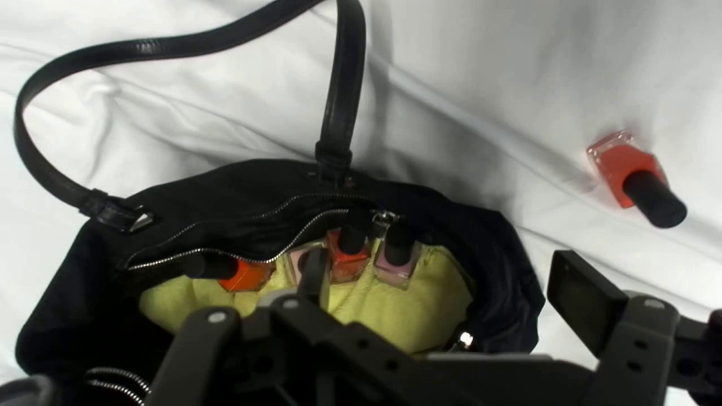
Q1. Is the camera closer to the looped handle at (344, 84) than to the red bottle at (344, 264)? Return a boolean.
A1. True

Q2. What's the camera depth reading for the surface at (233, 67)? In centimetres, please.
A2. 29.2

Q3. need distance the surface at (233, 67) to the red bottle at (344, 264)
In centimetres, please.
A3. 15.8

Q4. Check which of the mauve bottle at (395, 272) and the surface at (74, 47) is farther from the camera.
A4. surface at (74, 47)

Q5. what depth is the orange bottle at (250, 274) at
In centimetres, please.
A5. 28.4

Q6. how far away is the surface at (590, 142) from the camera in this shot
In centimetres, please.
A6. 27.3

